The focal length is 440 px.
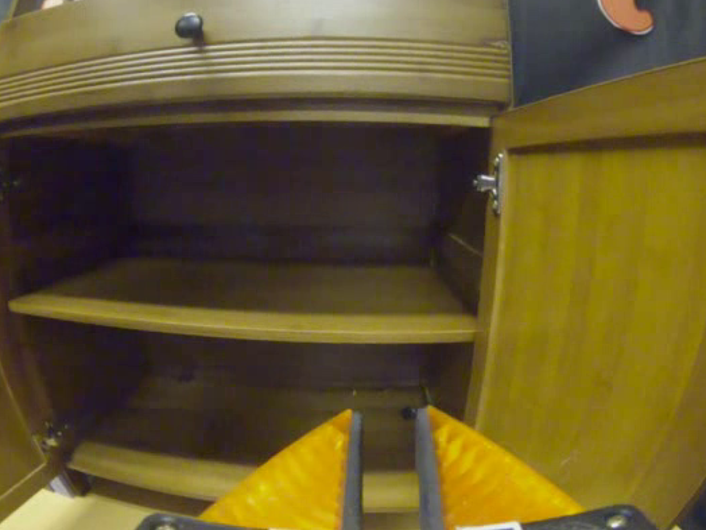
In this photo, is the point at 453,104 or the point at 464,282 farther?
the point at 464,282

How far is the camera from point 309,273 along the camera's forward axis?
0.619 m

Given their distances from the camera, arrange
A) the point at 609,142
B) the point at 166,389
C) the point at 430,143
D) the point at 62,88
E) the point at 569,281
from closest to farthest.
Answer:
the point at 609,142 < the point at 569,281 < the point at 62,88 < the point at 430,143 < the point at 166,389

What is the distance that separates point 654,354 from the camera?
16.1 centimetres

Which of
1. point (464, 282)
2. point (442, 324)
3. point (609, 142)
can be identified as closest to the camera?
point (609, 142)

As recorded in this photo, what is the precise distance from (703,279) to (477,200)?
0.988 feet

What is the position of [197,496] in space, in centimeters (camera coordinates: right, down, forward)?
(-21.2, 35.7, 48.0)

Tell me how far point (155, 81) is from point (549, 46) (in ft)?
2.417

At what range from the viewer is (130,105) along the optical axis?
317 mm

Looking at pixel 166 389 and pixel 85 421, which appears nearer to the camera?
pixel 85 421

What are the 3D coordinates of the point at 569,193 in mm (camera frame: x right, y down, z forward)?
(134, -49, 241)

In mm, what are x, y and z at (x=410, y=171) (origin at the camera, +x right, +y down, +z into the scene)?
(92, -170, 679)

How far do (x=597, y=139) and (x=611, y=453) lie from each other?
0.649ft

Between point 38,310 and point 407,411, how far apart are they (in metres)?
0.616

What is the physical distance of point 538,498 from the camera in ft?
0.274

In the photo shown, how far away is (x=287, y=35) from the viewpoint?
304 mm

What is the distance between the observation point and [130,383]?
0.708 meters

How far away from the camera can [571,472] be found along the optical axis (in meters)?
0.220

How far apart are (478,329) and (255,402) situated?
0.497 m

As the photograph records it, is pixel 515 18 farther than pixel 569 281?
Yes

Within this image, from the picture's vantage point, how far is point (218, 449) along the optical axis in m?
0.591

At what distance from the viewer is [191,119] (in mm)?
328

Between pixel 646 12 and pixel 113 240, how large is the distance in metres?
1.224
